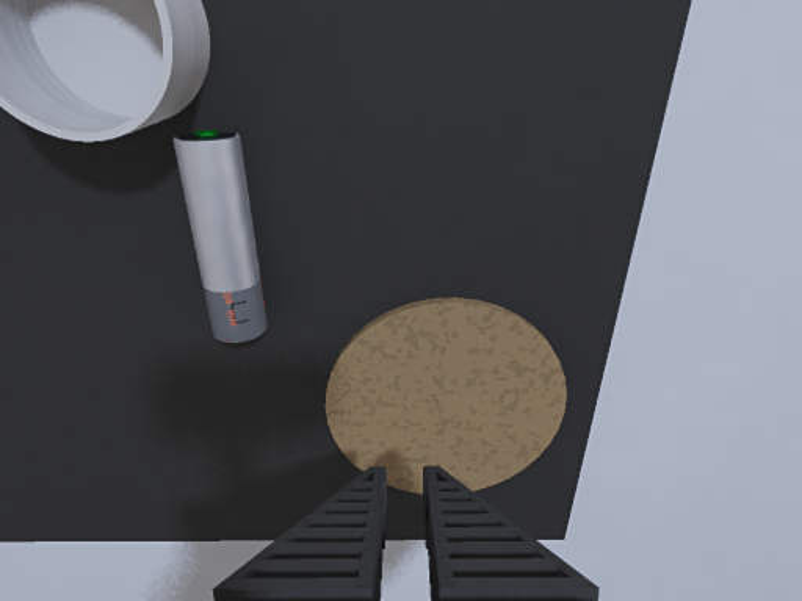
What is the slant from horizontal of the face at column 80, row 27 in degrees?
0 deg.
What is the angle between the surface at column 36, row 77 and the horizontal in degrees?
88 deg.
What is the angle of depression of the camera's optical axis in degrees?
63 deg.
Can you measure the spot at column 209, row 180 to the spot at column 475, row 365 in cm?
11.1 cm.
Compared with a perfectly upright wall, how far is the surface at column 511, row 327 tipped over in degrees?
89 deg.
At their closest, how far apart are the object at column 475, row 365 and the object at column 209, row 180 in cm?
2.9 cm.
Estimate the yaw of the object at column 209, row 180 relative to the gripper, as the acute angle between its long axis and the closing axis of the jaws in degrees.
90 deg.
